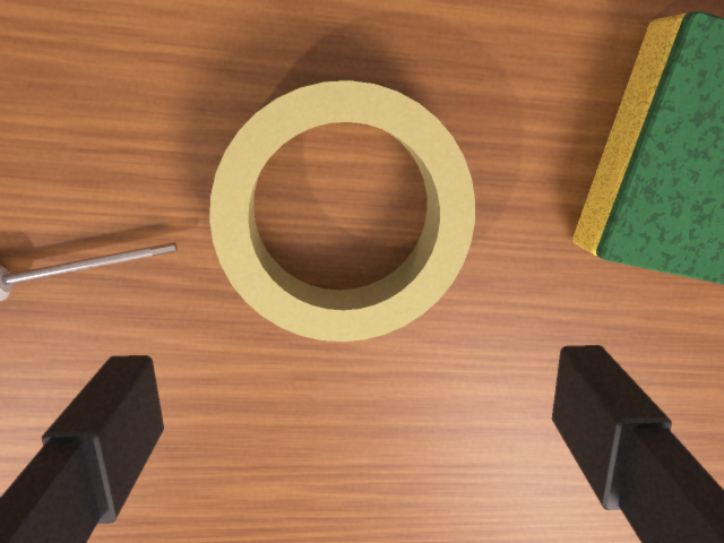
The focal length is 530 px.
How far is the screwdriver at 78,265 from where the picture was taken in centimeters? Just the number. -> 21.8
Checking: how far is the sponge at 665,157 from my camera right now in centimeters? Just the number. -> 21.1
Which is closer to the camera if you compare the spot at pixel 553,492 and the spot at pixel 22,171? -> spot at pixel 22,171
Distance between the spot at pixel 565,199 and the sponge at 665,157 please
Report lengths in centimeters. Just the number. -> 4.4
